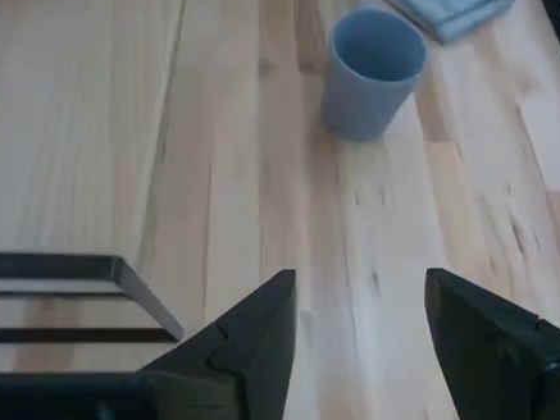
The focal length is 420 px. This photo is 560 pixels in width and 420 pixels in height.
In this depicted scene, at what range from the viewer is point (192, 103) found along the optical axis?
434 mm

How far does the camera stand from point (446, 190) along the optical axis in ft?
1.347

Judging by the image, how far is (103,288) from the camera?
0.180 meters

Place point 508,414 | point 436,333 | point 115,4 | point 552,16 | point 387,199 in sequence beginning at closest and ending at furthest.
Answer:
point 508,414 < point 436,333 < point 115,4 < point 387,199 < point 552,16

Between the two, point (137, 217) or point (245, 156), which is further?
point (245, 156)

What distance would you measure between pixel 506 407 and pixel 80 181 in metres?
0.216

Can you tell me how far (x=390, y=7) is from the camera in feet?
1.706

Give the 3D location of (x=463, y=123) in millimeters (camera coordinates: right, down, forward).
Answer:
(207, -98, 449)

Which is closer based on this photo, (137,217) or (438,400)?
(137,217)

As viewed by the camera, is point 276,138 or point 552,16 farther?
point 552,16

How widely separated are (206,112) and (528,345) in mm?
404

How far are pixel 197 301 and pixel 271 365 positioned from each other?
0.934 feet

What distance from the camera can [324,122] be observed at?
43.5 centimetres

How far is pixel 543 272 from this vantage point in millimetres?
379

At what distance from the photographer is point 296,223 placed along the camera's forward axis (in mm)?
385

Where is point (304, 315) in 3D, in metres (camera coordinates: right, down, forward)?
(0.021, 0.089, 0.349)

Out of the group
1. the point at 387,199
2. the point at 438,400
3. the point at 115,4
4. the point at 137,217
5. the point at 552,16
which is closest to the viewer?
the point at 137,217

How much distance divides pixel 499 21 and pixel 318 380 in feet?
1.680

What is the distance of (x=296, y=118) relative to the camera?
0.435 metres

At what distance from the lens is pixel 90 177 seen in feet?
0.737

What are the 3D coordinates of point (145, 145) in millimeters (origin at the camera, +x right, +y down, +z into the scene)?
(-73, -35, 236)

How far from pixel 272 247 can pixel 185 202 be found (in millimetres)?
89
